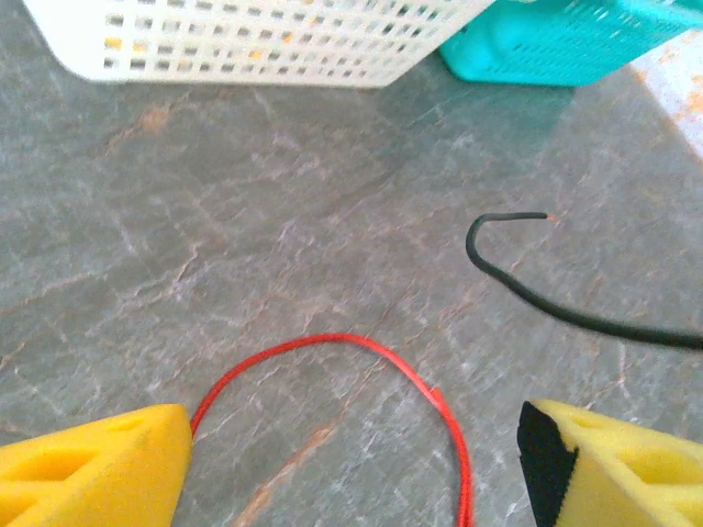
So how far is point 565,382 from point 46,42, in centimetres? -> Around 32.4 cm, point to point.
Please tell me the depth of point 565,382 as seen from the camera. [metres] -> About 0.249 m.
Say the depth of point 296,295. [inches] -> Estimated at 7.9 in.
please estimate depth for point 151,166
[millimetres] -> I'd estimate 198 mm.
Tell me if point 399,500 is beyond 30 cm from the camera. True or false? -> False.
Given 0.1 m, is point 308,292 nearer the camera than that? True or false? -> False.
